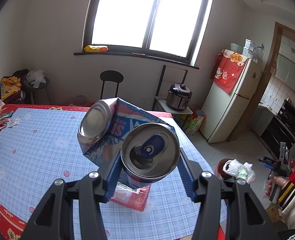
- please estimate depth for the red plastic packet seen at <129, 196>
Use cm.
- 33.0 centimetres.
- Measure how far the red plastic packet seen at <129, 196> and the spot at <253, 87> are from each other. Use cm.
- 187.5 centimetres.
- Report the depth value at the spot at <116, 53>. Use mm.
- 1144 millimetres.
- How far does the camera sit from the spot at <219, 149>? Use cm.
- 166.4 centimetres.
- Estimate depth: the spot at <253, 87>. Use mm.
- 1198 millimetres.
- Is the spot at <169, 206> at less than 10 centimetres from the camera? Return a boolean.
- False
